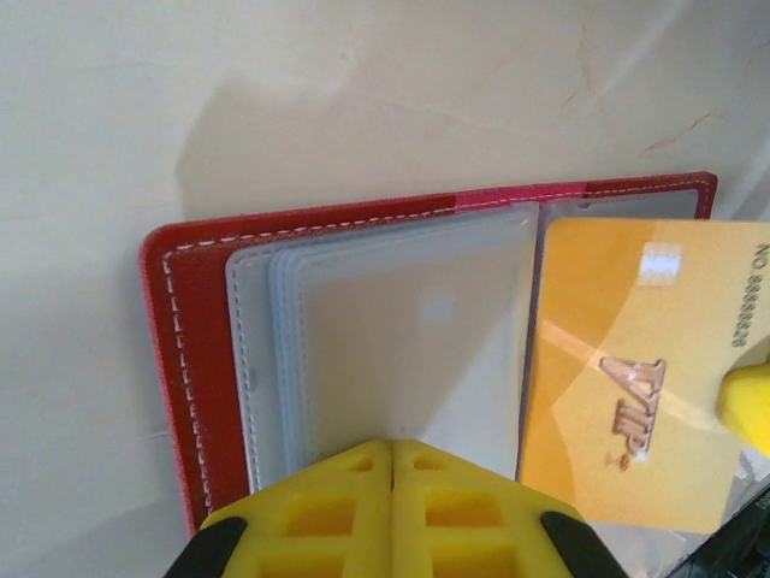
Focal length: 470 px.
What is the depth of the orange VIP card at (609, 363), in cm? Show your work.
True size ≈ 4.7 cm
Opposite edges: (534, 355), (721, 376)
Apparent size = √((721 − 534)² + (376 − 355)²) = 188 px
Depth = focal length × true size ÷ apparent size = 470 × 4.7 ÷ 188 = 11.8 cm
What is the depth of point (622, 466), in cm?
12.7
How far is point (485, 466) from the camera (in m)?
0.120
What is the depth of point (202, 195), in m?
0.071
